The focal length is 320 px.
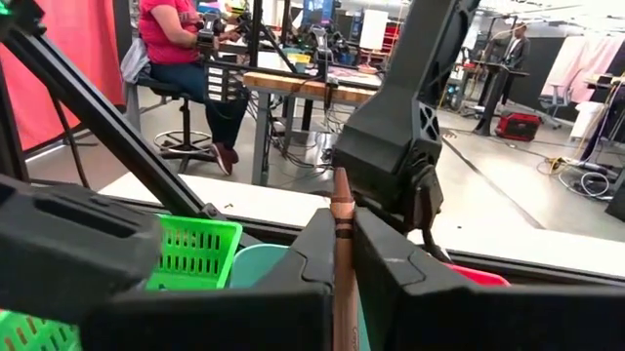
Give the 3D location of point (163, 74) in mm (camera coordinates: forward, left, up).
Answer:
(1607, 753, 510)

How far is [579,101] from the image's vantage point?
417.7 cm

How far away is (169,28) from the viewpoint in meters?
1.471

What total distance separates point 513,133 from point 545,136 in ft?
1.906

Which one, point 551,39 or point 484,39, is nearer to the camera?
point 551,39

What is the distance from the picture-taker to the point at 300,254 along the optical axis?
7.2cm

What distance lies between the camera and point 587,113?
394.8 cm

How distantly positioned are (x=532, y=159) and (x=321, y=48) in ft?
11.447

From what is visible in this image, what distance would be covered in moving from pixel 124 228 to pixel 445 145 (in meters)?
4.182

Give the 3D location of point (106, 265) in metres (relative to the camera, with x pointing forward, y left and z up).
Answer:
(0.067, 0.044, -0.020)

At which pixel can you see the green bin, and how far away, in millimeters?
(190, 254), 280 millimeters

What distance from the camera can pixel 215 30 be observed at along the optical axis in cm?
152.6

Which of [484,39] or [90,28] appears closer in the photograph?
[90,28]

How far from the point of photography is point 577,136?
13.348 ft

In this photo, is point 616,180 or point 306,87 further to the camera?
point 616,180

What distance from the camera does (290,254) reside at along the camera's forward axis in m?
0.072

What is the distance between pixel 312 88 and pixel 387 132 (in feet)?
4.028

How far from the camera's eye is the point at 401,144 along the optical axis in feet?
0.780
